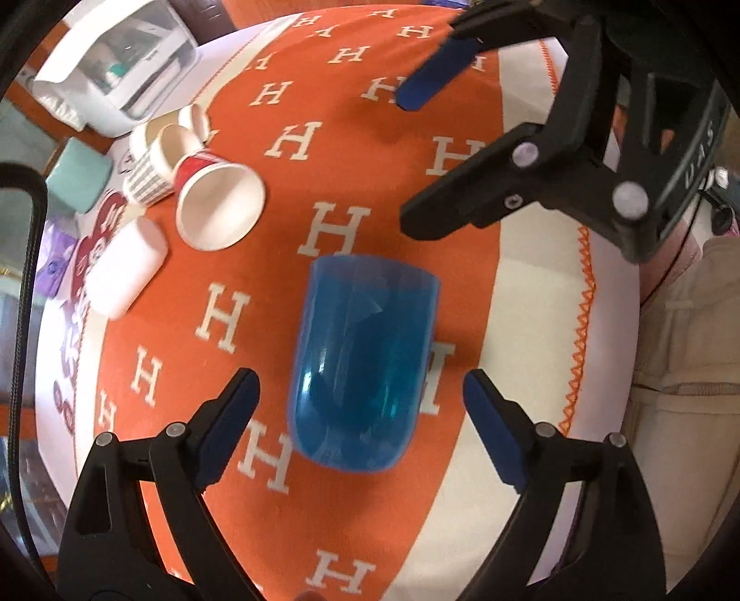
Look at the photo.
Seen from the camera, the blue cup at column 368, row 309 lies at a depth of 121 mm.
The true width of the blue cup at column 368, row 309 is 61 mm.
